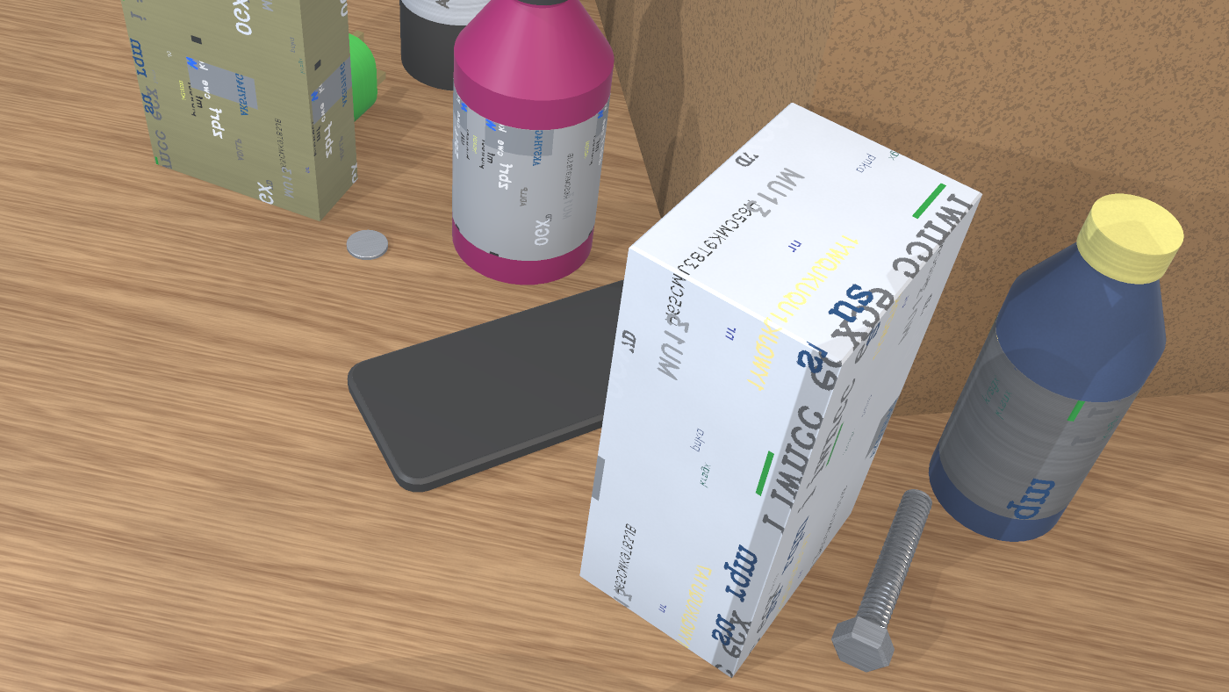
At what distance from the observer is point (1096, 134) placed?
1.398 feet

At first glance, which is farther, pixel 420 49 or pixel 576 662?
pixel 420 49

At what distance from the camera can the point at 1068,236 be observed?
462 millimetres

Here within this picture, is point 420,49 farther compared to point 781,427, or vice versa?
point 420,49

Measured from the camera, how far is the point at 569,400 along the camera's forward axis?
0.504 m

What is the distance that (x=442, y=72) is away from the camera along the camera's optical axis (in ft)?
2.117

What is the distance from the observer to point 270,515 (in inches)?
18.15

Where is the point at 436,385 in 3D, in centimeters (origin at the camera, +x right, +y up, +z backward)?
(-7.2, -1.6, -50.2)

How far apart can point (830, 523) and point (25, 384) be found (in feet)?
1.048

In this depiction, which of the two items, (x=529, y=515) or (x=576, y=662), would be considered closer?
(x=576, y=662)

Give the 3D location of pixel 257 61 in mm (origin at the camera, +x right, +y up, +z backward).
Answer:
(-150, 120, -519)

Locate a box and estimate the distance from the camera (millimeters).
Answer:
(761, 374), 335 millimeters

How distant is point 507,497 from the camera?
0.478 m

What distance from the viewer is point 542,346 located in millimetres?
523

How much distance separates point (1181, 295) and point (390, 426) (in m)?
0.322

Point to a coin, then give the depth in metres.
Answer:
(367, 244), 0.563 metres

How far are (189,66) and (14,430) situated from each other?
6.76 inches

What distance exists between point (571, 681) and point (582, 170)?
21.3 cm

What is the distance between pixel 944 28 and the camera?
1.251 feet
